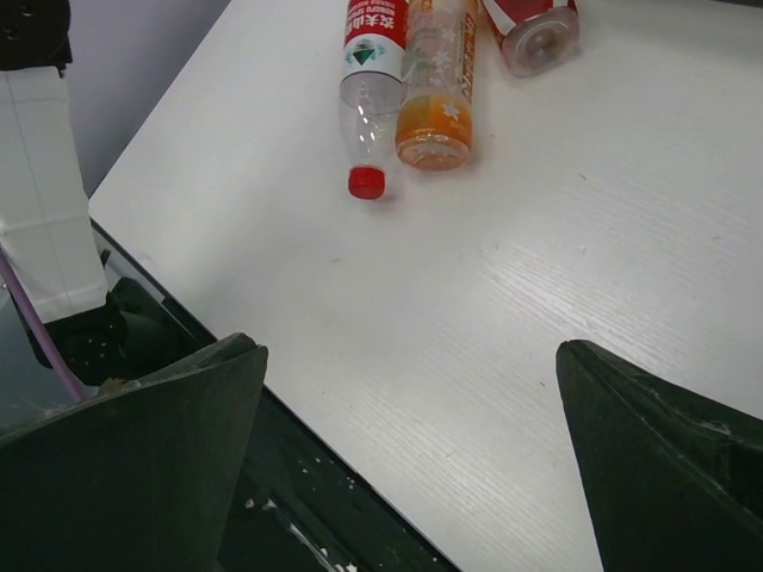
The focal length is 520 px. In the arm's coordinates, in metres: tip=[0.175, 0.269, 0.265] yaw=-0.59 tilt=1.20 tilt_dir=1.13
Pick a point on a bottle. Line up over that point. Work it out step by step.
Bottle: at (436, 122)
Spot straight below the gripper: (538, 404)
Offset right in the image ≈ -0.055 m
Offset up in the image ≈ 0.215 m
Image right, in the arm's axes = (cos(yaw), sin(yaw)) = (cos(-0.59), sin(-0.59)) = (0.831, -0.556)
Image up, in the arm's axes = (-sin(yaw), cos(yaw)) = (0.556, 0.831)
Move = offset right * image right + offset up * image up = -0.055 * (0.831, -0.556) + 0.215 * (0.556, 0.831) = (0.074, 0.209) m
Goal = tip + move = (0.175, 0.269) + (0.074, 0.209) = (0.249, 0.478) m
Length of the move = sqrt(0.074^2 + 0.209^2) = 0.222 m
Lined up to begin with (within 0.02 m)? 0.222 >= 0.02, so no
